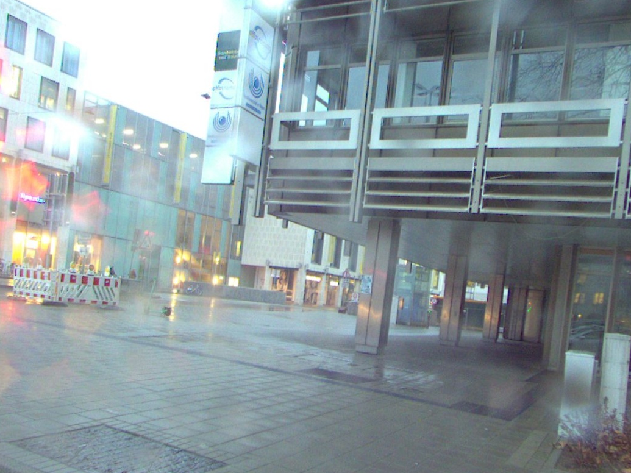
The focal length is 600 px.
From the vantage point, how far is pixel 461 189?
517 inches

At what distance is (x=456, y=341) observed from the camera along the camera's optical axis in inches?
810

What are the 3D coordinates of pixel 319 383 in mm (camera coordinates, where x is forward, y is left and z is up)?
(9144, -65, -2193)

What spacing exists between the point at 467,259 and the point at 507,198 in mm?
9547

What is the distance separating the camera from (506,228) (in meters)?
13.5

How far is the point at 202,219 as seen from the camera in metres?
73.1

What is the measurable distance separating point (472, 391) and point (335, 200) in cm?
591

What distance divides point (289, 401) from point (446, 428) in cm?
192

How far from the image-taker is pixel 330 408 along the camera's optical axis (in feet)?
24.0

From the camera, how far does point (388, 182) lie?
12.7 metres

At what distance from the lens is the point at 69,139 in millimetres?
53448

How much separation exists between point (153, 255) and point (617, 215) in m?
18.6

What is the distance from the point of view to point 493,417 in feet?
26.3

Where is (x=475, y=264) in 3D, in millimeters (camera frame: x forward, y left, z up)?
(23975, -6347, -1098)

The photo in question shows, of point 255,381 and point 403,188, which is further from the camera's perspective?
point 403,188

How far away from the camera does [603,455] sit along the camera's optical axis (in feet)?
19.4

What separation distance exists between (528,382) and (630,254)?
463 cm

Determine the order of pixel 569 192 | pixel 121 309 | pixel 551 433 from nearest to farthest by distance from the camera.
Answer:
1. pixel 551 433
2. pixel 569 192
3. pixel 121 309

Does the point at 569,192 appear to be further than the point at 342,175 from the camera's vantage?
No

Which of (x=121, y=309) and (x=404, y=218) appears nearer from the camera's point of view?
(x=404, y=218)

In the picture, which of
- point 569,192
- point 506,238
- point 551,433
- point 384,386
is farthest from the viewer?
point 506,238

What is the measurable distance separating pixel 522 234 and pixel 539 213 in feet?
8.75

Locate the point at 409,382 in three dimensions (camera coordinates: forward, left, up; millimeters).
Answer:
(10483, -1674, -2486)
